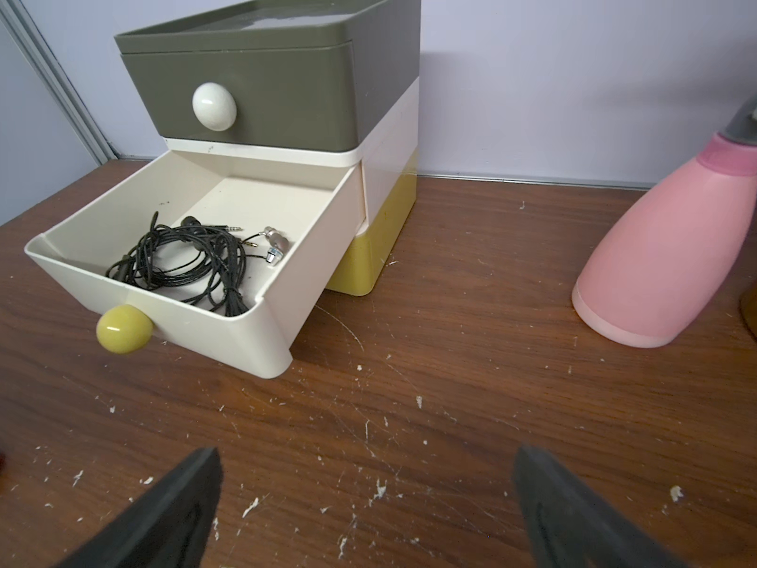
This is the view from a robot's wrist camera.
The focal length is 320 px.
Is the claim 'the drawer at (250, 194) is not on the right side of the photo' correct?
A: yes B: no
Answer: A
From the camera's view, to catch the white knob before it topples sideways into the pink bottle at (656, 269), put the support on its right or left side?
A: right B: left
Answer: A
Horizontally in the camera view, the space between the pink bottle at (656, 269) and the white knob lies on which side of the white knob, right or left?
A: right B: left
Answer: A
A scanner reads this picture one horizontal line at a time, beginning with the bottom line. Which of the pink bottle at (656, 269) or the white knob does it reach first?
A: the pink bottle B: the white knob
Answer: A
